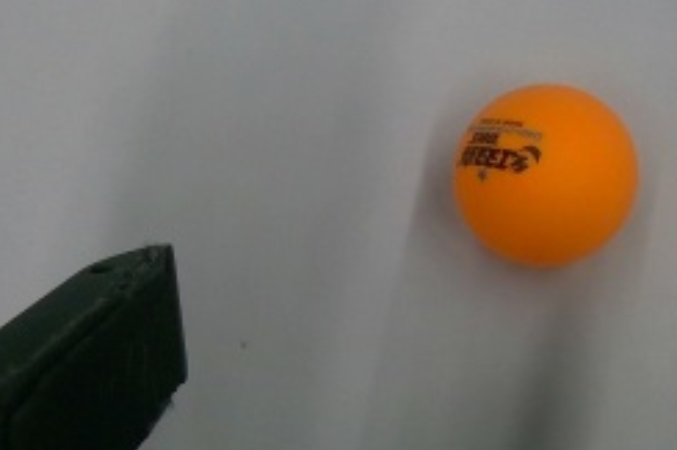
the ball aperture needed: 3.8 cm
